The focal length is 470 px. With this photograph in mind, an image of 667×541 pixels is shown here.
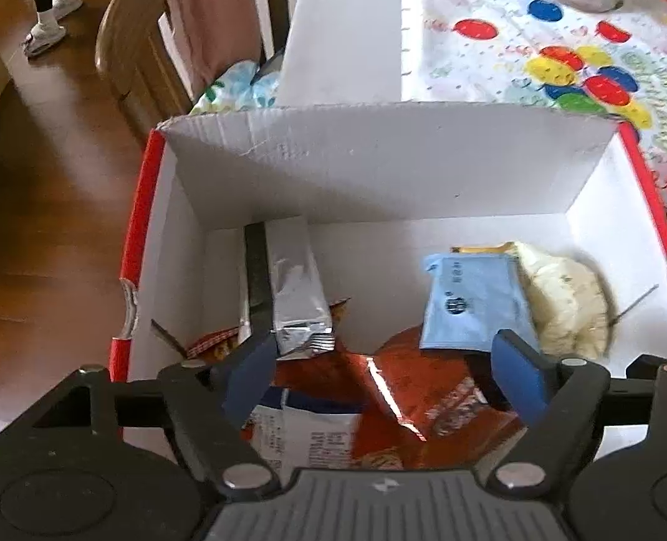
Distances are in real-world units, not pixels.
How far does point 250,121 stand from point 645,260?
0.231 m

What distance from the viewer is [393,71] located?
1.296 ft

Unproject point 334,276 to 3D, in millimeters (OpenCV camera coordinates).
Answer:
(1, 4, 307)

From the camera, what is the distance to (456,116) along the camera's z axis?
238 mm

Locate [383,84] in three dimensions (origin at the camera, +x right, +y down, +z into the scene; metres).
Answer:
(0.042, -0.164, 0.388)

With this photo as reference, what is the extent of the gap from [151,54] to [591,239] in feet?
1.825

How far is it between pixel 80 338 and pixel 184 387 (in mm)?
1151

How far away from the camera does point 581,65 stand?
39.9 cm

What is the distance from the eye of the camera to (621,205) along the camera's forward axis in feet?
0.784

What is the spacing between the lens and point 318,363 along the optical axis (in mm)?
243

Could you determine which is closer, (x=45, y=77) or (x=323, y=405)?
(x=323, y=405)

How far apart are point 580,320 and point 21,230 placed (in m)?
1.469

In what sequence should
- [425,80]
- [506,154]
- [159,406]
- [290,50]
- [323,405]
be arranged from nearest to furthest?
1. [159,406]
2. [323,405]
3. [506,154]
4. [425,80]
5. [290,50]

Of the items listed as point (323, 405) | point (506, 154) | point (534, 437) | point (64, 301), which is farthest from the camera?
point (64, 301)

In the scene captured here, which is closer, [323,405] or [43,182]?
[323,405]

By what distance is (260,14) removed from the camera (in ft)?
2.475

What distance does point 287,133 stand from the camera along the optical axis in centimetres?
24.7

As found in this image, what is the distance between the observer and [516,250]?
0.276 metres

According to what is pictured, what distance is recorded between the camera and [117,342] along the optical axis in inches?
7.18

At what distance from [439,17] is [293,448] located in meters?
0.428

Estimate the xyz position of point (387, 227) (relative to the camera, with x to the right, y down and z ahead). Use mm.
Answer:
(37, -30, 320)

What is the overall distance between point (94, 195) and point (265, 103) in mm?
845

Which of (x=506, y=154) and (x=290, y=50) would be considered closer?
(x=506, y=154)
